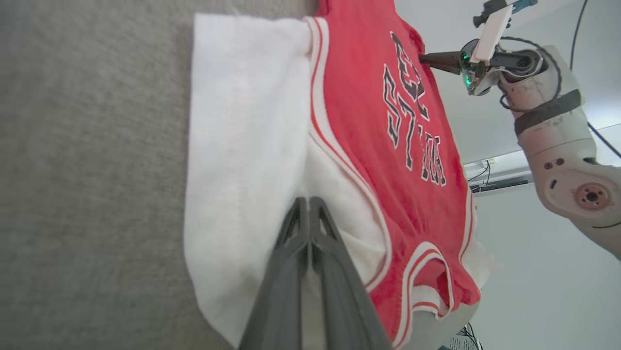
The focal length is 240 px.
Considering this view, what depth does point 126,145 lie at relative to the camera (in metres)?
0.071

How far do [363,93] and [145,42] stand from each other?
12.9 cm

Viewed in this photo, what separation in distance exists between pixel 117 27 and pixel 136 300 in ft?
0.271

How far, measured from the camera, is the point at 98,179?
66mm

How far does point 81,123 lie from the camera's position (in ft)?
0.205

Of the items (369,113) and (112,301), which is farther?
(369,113)

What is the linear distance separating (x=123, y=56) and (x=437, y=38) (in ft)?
2.335

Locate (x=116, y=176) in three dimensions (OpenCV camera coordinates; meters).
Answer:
(-0.056, 0.002, 0.069)

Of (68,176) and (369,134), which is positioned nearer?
(68,176)

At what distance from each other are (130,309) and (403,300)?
151 mm

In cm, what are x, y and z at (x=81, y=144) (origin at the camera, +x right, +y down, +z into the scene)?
(-6.1, -0.7, 6.3)

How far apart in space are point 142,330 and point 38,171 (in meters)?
0.053

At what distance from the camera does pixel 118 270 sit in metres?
0.068

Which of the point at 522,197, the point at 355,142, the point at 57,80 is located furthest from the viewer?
the point at 522,197

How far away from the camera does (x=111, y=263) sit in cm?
6.7

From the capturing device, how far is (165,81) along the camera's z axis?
3.24 inches

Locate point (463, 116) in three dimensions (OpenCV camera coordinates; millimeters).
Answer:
(624, -210, 946)

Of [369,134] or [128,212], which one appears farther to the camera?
[369,134]

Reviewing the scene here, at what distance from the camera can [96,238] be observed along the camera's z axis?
6.5 centimetres

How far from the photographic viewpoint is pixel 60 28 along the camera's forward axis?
0.061 meters

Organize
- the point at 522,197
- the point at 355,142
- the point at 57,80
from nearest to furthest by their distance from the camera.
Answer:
the point at 57,80
the point at 355,142
the point at 522,197

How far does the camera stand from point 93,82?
6.5 cm

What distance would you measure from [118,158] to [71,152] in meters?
0.011
